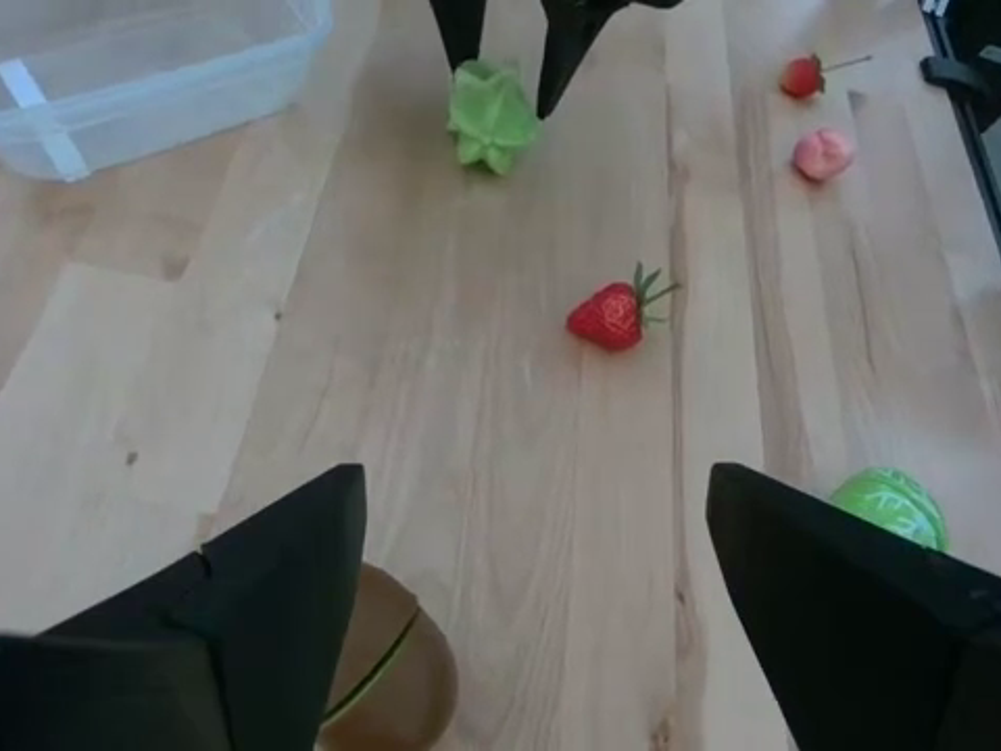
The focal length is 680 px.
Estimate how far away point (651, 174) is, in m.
0.397
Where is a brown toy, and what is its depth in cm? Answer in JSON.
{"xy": [397, 681], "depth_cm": 20.4}
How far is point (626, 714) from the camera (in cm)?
25.5
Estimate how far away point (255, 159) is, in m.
0.339
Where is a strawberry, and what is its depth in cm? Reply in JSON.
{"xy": [605, 322], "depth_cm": 31.3}
